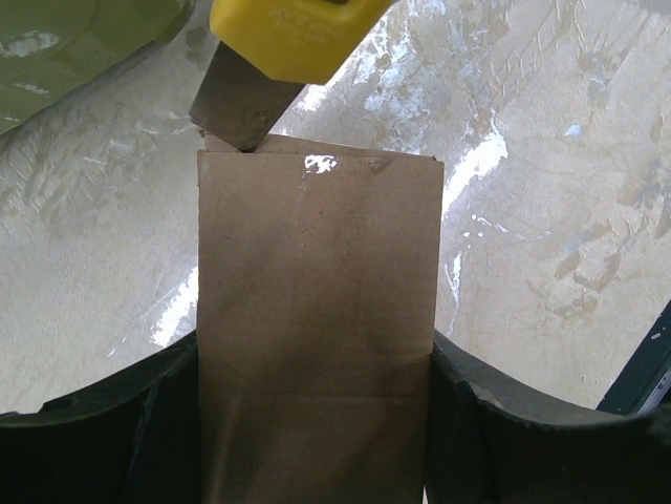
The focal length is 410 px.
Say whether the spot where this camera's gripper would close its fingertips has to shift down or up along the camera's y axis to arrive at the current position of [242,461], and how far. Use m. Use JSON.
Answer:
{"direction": "down", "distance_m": 0.030}

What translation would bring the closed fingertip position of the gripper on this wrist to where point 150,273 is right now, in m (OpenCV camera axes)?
(-0.090, -0.015, 0.059)

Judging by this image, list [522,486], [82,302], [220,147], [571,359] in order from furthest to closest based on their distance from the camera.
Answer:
[571,359]
[82,302]
[220,147]
[522,486]

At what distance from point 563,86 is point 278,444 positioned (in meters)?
0.224

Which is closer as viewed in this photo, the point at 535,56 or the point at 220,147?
the point at 220,147

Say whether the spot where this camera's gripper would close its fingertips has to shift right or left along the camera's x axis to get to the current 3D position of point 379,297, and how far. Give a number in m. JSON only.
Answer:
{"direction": "right", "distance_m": 0.017}

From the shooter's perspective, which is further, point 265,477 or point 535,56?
point 535,56

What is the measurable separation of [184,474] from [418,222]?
0.272 ft

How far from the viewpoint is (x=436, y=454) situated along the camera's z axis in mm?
103

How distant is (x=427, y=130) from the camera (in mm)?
213

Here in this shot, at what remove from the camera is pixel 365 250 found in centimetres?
10.2

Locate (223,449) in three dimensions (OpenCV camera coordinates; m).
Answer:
(-0.031, 0.051, 0.107)

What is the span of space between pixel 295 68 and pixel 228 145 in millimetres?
37

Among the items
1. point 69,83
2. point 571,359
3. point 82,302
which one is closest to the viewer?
point 69,83

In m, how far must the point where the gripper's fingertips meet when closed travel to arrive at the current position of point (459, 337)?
0.110

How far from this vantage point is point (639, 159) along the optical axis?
8.90 inches

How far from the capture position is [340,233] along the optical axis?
101 millimetres

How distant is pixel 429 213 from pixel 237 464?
82 millimetres

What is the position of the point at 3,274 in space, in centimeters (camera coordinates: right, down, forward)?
(-16.8, 1.0, 20.1)

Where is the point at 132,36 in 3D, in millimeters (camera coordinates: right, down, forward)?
(-82, -85, 157)

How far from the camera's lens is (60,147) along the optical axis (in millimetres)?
197

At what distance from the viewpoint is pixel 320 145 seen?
0.329 ft

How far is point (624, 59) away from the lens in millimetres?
219

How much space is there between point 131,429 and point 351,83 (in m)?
0.184

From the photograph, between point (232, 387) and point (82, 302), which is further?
point (82, 302)

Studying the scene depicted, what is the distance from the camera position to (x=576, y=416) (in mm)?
63

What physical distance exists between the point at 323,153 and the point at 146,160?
0.140 m
